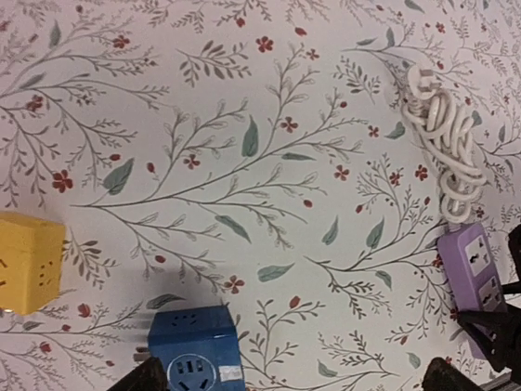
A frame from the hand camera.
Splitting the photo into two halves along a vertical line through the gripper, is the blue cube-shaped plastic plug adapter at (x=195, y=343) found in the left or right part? left
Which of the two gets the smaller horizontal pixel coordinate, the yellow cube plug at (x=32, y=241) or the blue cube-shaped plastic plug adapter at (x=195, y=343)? the yellow cube plug
